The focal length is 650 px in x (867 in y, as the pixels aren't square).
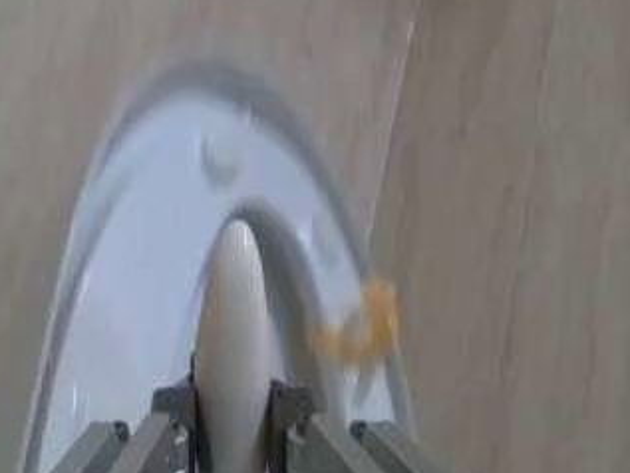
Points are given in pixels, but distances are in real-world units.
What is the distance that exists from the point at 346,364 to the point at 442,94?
621 mm

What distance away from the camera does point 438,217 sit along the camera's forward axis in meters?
1.03

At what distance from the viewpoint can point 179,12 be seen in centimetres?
80.7

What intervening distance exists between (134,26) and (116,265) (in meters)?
0.41

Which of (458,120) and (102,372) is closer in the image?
(102,372)

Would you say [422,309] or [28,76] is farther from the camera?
[422,309]

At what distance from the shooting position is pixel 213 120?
51.2 centimetres

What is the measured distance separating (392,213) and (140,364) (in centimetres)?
74.1

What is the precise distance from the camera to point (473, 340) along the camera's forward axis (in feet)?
3.06

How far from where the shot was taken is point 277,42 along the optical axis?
0.95 metres

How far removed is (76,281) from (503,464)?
0.64 metres

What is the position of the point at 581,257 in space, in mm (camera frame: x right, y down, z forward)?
(329, 19, 882)

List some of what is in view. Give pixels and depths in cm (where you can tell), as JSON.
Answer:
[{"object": "lid", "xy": [142, 237], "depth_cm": 41.8}, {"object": "white handle", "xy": [235, 338]}]

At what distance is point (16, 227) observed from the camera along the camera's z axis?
24.05 inches

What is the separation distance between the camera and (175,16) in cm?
80.1

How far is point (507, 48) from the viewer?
3.443 ft

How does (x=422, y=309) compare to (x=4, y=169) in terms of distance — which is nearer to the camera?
(x=4, y=169)

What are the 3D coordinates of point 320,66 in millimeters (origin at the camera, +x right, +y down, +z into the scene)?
(5, -200, 1027)
